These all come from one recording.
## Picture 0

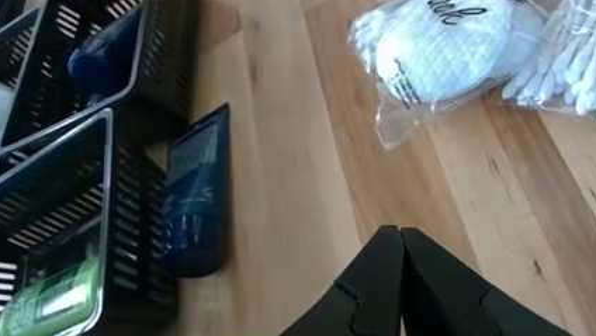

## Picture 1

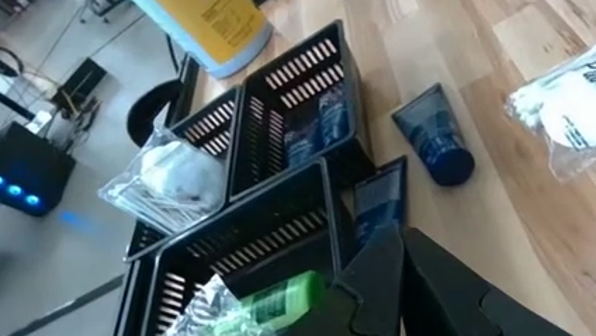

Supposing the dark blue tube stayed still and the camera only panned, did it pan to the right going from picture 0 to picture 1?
No.
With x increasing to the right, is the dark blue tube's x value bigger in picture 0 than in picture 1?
No.
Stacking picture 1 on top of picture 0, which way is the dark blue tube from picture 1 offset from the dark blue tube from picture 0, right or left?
Right.
